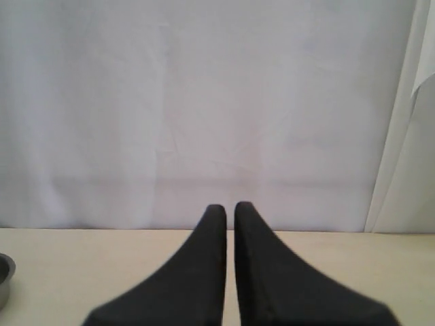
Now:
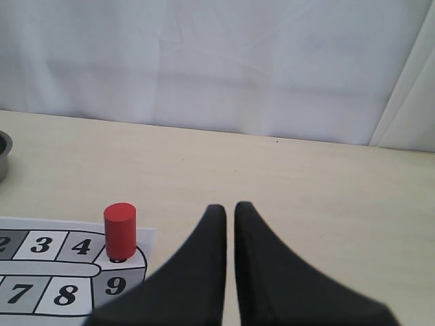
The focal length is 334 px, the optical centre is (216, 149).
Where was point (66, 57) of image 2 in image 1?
[68, 173]
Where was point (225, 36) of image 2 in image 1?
[214, 142]
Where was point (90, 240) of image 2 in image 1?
out of view
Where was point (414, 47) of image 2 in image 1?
[387, 138]
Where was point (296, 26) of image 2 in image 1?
[277, 129]
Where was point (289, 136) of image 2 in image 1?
[286, 229]
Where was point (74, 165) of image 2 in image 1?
[74, 283]
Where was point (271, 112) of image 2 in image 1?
[265, 206]
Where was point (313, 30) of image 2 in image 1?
[293, 131]
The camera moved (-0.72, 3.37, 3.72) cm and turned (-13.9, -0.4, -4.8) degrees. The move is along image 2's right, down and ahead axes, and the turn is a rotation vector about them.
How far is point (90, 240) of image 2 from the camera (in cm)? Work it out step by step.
In image 1: out of view, so can't triangulate
Depth ≈ 40.3 cm
